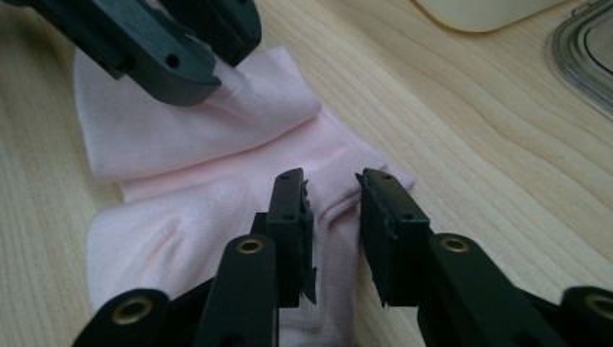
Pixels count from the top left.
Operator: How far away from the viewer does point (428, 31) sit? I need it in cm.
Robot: Somewhere near 16.2 cm.
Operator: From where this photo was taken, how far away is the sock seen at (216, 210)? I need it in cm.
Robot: The sock seen at (216, 210) sits about 9.2 cm away.
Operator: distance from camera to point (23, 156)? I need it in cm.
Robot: Roughly 12.8 cm.
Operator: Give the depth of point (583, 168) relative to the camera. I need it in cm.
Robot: Approximately 12.6 cm.
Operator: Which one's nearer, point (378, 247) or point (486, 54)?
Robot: Pretty sure it's point (378, 247).
